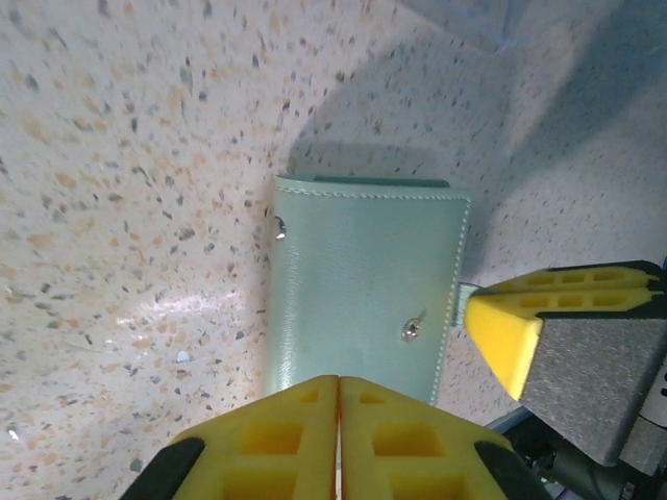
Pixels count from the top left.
| the point at (656,367)–the point at (121,253) distance (m) | 0.16 |
| small metal snap stud position in the image | (412,331) |
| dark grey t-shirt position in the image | dark grey t-shirt not visible |
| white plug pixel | not visible |
